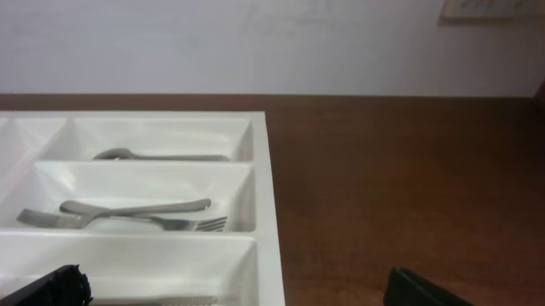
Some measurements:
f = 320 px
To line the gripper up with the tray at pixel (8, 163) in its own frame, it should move 28.6 centimeters to the left and 9.0 centimeters down.
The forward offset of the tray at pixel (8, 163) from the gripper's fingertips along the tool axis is 29.0 centimeters.
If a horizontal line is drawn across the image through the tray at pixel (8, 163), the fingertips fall below it.
